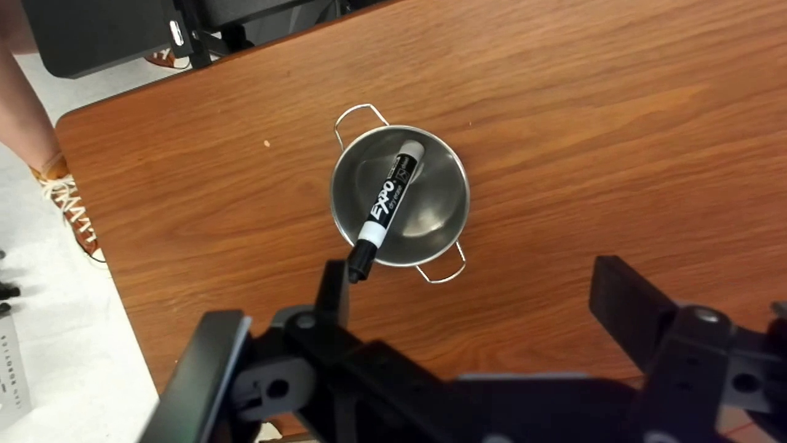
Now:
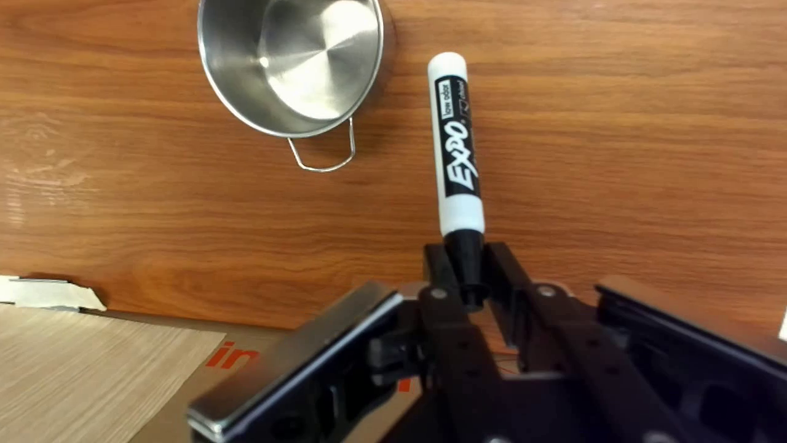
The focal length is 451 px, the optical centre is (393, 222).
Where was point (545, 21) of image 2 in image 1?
[569, 117]
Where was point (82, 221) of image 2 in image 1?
hidden
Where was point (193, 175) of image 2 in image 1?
hidden
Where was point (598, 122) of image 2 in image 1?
[635, 175]
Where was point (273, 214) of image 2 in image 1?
[398, 319]
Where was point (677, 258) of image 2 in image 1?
[740, 257]
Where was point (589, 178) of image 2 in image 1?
[644, 217]
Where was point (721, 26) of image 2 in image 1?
[704, 81]
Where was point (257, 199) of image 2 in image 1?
[383, 311]
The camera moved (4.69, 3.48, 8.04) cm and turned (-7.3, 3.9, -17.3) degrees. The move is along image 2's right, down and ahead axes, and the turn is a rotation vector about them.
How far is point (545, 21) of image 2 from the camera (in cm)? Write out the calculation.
Same point in image 1: (569, 117)
Lens distortion: small
Without the rotation = (569, 117) rotated by (7.3, -3.9, 17.3) degrees = (571, 113)
Disparity in y = 113 - 21 = 92 px
Pixels from centre = 113 - 222 = -109 px
Depth = (focal length * move down - pixels from centre * move ahead) / disparity = (451 * 3.48 - (-109) * 8.04) / 92 = (1569.48 - (-876.36)) / 92 = 2445.84 / 92 = 26.6 cm
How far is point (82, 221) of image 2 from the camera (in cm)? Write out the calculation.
Same point in image 1: hidden, so can't triangulate
Depth ~ 35.9 cm
